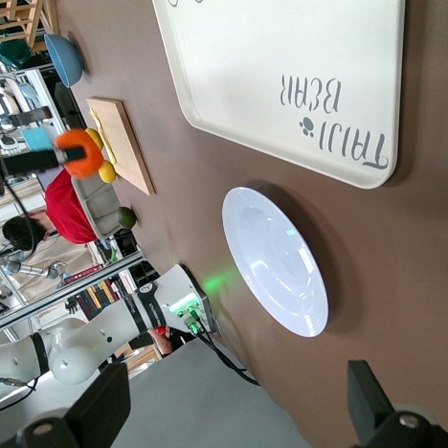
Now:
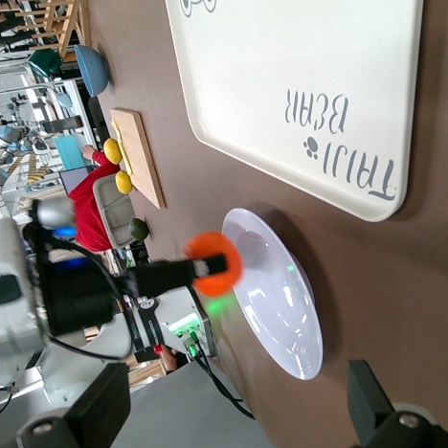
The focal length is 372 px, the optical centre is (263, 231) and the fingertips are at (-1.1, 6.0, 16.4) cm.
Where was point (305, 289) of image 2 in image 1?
[309, 255]
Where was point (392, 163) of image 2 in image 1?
[383, 136]
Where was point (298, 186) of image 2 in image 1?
[296, 162]
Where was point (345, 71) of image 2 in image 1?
[336, 57]
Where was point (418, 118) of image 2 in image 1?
[404, 96]
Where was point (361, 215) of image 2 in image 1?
[357, 184]
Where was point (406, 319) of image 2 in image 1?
[402, 271]
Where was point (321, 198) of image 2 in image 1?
[318, 172]
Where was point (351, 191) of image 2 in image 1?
[347, 164]
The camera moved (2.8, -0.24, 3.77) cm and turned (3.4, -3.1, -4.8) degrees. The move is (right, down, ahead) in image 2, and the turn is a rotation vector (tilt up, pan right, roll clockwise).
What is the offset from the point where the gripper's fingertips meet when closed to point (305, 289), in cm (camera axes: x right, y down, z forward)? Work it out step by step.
Same point in image 1: (309, 255)
Lens distortion: small
Corrected for the turn = (309, 255) rotated by (-3.4, 3.1, 4.8) degrees = (327, 282)
Parallax in x = 327 - 305 = 22 px
Pixels from centre = 327 - 263 = 64 px
Depth = (focal length × move right - pixels from centre × move ahead) / parallax = (372 × 2.8 - 64 × 3.77) / 22 = (1041.6 - 241.28) / 22 = 800.32 / 22 = 36.4 cm
Right of the camera = (x - centre x) × depth / focal length = (305 - 263) × 36.4 / 372 = 4.1 cm
Down from the camera = (y - centre y) × depth / focal length = (289 - 231) × 36.4 / 372 = 5.7 cm
From the fingertips = (right, down, depth) - fingertips = (4.1, 5.7, 36.4) - (-1.1, 6.0, 16.4) = (5.2, -0.3, 20.0) cm
Would closing now pinch that exact spot? no
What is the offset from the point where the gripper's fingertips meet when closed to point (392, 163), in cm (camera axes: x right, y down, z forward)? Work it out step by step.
Same point in image 1: (383, 136)
Lens distortion: small
Corrected for the turn = (383, 136) rotated by (-3.4, 3.1, 4.8) degrees = (411, 169)
Parallax in x = 411 - 392 = 19 px
Pixels from centre = 411 - 263 = 148 px
Depth = (focal length × move right - pixels from centre × move ahead) / parallax = (372 × 2.8 - 148 × 3.77) / 19 = (1041.6 - 557.96) / 19 = 483.64 / 19 = 25.5 cm
Right of the camera = (x - centre x) × depth / focal length = (392 - 263) × 25.5 / 372 = 8.8 cm
Down from the camera = (y - centre y) × depth / focal length = (163 - 231) × 25.5 / 372 = -4.7 cm
From the fingertips = (right, down, depth) - fingertips = (8.8, -4.7, 25.5) - (-1.1, 6.0, 16.4) = (9.9, -10.7, 9.1) cm
Would closing now pinch that exact spot? no
